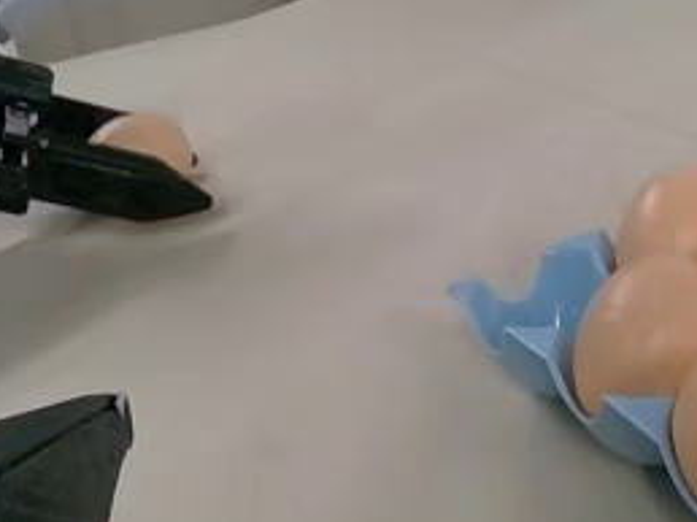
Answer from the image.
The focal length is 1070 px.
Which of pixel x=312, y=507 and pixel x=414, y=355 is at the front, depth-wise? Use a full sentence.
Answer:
Comparing how far pixel x=312, y=507 and pixel x=414, y=355 are from the camera, the nearer is pixel x=312, y=507.
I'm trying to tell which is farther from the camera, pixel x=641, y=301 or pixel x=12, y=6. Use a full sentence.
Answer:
Comparing pixel x=12, y=6 and pixel x=641, y=301, the more distant object is pixel x=12, y=6.
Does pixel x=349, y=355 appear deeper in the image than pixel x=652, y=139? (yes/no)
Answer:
No
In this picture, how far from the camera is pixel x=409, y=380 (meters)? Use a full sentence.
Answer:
Pixel x=409, y=380 appears at a camera distance of 0.341 meters.
